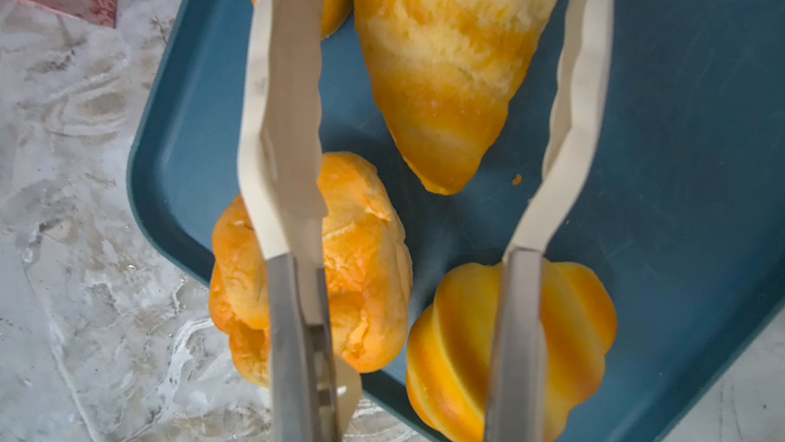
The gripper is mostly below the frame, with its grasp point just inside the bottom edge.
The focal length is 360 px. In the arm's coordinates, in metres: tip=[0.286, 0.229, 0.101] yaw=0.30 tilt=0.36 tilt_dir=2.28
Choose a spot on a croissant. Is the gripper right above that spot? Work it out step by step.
Croissant: at (453, 36)
Going straight down, the gripper lands at: (428, 354)
Gap right in the picture ≈ 0.008 m
Gap up in the picture ≈ 0.101 m
Picture right, in the arm's axes = (cos(yaw), sin(yaw)) = (cos(0.30), sin(0.30)) = (0.955, 0.296)
Picture up, in the arm's axes = (-sin(yaw), cos(yaw)) = (-0.296, 0.955)
Move = gap right × picture right + gap up × picture up = 0.008 × (0.955, 0.296) + 0.101 × (-0.296, 0.955) = (-0.022, 0.099) m
New position = tip + move = (0.286, 0.229) + (-0.022, 0.099) = (0.264, 0.328) m
Distance to move = √((-0.022)² + 0.099²) = 0.101 m
Lined up (within 0.02 m)? 0.101 ≥ 0.02, so no
